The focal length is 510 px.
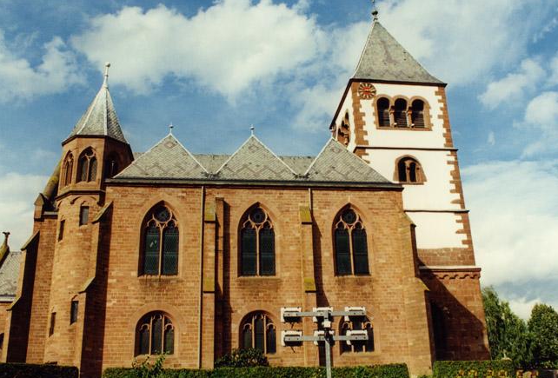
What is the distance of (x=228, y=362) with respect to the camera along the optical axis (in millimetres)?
22892

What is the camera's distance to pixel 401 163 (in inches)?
1258

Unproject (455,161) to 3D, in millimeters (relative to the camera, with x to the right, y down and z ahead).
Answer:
(11181, -1756, 32360)

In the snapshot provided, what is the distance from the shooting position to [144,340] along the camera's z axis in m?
23.6

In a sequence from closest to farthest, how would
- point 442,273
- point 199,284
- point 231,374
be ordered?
point 231,374 < point 199,284 < point 442,273

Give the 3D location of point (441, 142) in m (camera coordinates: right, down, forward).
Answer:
(10.38, -2.95, 32.76)

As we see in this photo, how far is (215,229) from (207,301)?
3.66 meters

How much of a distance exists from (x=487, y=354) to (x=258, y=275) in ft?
43.7

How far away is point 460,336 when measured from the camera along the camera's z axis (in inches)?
1092

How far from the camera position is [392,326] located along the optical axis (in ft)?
82.4

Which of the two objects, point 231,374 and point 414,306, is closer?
point 231,374

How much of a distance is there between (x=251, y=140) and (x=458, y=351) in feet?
54.3

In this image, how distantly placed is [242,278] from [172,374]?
6.28 m

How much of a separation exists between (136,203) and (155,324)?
610cm

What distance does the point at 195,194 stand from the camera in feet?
86.5

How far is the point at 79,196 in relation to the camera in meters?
27.2

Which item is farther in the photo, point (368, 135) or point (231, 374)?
point (368, 135)

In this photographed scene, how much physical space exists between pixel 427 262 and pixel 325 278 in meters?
7.14

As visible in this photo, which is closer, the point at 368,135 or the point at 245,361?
the point at 245,361

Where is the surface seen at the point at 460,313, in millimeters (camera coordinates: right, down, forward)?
(9970, 6842, 28087)

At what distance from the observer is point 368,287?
1013 inches

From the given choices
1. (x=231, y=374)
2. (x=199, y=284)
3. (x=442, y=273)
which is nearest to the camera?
(x=231, y=374)

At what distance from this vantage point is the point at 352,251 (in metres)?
26.5
